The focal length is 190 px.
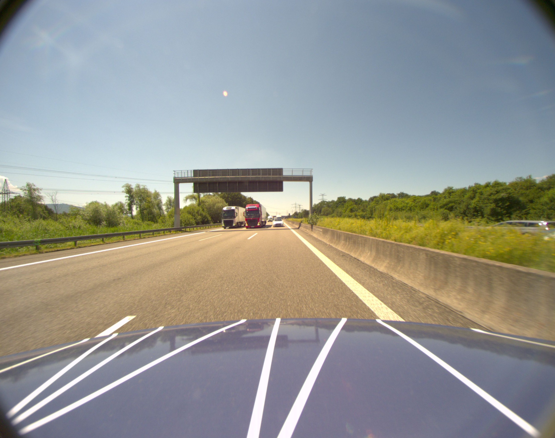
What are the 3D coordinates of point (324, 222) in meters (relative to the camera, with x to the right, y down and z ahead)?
(3.84, 0.12, 16.16)

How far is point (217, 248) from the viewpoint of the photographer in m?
11.3

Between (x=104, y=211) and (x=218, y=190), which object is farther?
(x=104, y=211)

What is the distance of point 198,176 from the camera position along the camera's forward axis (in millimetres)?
28352

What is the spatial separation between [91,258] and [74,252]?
3.58 metres

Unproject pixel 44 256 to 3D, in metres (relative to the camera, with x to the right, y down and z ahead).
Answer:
(-12.56, 1.89, 10.46)

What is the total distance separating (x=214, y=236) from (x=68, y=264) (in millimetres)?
11060

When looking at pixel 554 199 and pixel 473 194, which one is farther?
pixel 473 194

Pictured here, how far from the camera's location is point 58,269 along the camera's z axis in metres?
7.39

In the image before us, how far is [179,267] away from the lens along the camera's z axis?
706 cm

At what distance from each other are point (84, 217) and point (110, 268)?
35.8 metres

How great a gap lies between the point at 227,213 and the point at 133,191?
37864 mm

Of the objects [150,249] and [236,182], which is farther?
[236,182]

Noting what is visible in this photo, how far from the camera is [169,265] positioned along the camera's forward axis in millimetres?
7357

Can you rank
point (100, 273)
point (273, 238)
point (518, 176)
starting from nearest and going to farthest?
point (100, 273) < point (273, 238) < point (518, 176)

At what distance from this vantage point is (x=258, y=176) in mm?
28180

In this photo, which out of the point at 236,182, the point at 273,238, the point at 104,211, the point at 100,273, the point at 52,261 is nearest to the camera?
the point at 100,273

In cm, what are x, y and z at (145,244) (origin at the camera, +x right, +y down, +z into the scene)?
(-1015, 176, 1481)

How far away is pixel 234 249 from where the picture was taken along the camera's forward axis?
35.1 feet

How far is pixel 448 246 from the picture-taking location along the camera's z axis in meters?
4.53

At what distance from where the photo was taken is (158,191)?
235ft

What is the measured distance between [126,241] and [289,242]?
46.3 feet

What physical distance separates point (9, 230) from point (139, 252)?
68.3 feet
